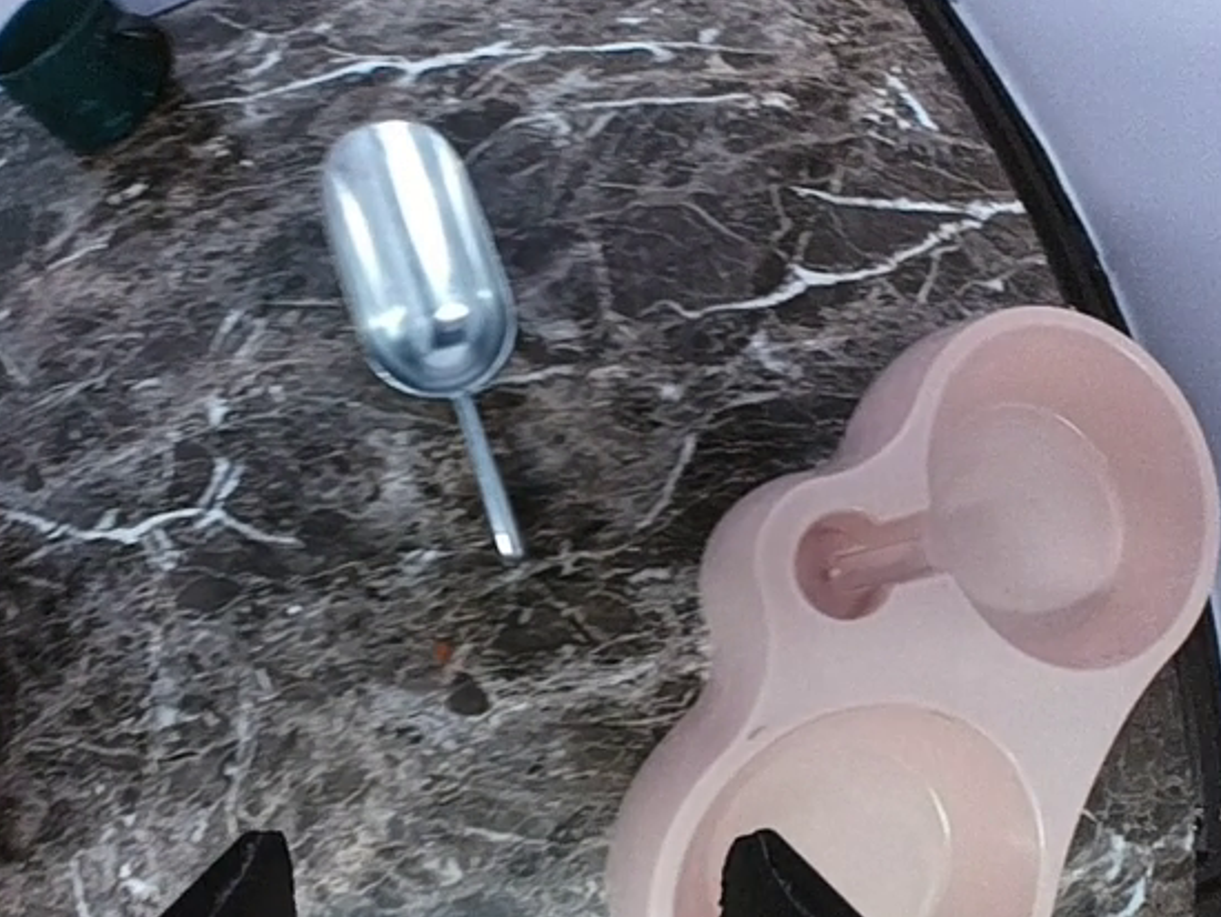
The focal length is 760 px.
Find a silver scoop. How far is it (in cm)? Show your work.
Location: (409, 236)
Edges: (372, 365), (513, 318)
Span in pixels = √((513 - 372)² + (365 - 318)²) = 149 px
Physical span ≈ 5.5 cm
Depth = focal length · physical span / span in pixels = 760 · 5.5 / 149 = 28.1 cm
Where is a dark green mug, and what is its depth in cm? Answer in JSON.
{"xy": [85, 63], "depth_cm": 32.9}
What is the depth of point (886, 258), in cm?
29.2
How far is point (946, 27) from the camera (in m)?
0.34
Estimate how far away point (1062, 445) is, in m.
0.25
